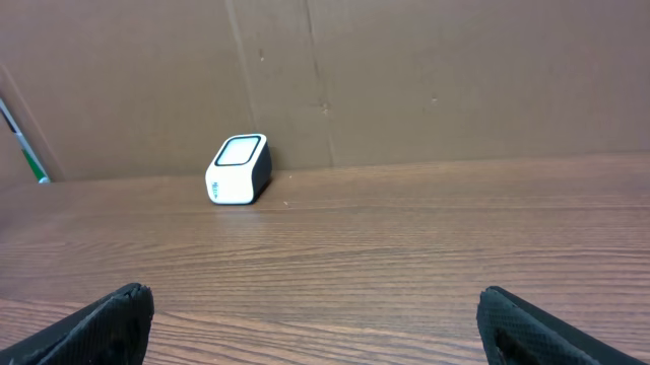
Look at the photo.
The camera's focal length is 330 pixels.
what depth is point (133, 175) at
A. 82.5 centimetres B. 39.3 centimetres C. 57.0 centimetres

A.

what depth is the brown cardboard wall at (407, 70) at
A. 100.8 centimetres B. 54.8 centimetres

B.

what depth is point (378, 332) at
A. 30.0 centimetres B. 61.0 centimetres C. 14.7 centimetres

A.

